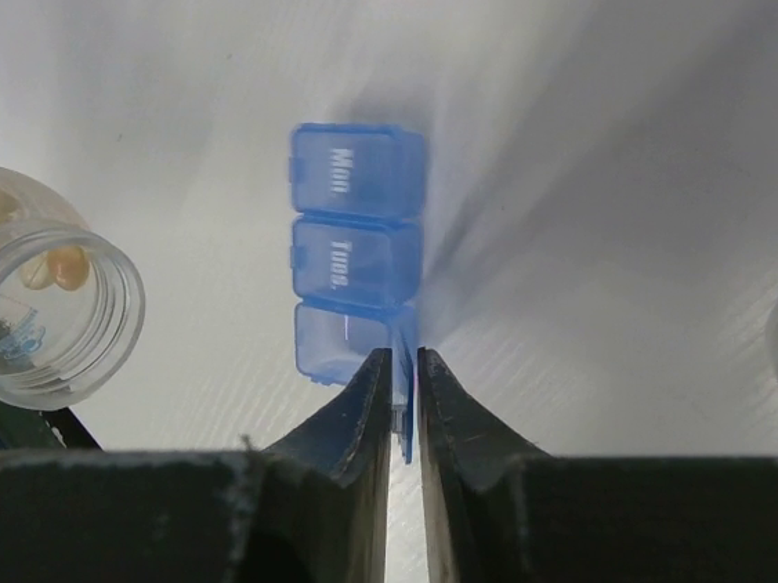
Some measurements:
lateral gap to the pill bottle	left 75 millimeters
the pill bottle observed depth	105 millimeters
